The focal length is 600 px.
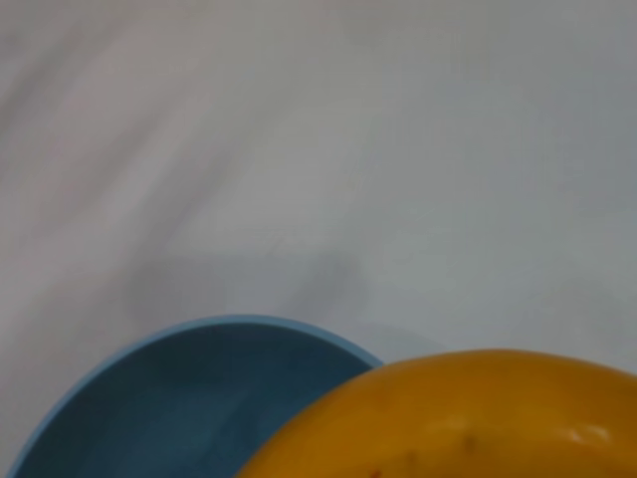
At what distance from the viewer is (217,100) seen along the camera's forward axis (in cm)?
31.5

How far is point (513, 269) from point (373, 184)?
7.4 centimetres

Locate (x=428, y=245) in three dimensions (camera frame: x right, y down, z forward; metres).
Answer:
(0.047, 0.002, 0.271)

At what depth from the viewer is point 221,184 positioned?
30.1cm

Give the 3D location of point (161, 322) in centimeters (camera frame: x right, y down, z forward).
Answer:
(-7.7, 3.8, 28.3)

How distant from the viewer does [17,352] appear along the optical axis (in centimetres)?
29.1

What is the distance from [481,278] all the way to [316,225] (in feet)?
0.26

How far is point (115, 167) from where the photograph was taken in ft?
1.03

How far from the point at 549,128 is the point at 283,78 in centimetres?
13.3

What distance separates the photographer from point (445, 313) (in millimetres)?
259

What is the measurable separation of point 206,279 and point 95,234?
66mm

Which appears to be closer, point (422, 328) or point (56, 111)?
point (422, 328)

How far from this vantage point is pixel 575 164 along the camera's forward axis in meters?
0.27

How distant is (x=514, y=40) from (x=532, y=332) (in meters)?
0.14

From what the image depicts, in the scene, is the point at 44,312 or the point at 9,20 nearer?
the point at 44,312

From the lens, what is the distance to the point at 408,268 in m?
0.27

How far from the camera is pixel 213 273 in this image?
28.6 cm

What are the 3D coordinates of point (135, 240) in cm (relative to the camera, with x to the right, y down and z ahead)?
(-9.4, 0.0, 30.0)

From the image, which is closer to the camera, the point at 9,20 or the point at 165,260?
the point at 165,260

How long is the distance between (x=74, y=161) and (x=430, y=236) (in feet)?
0.63

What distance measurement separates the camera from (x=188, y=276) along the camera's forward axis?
11.35 inches
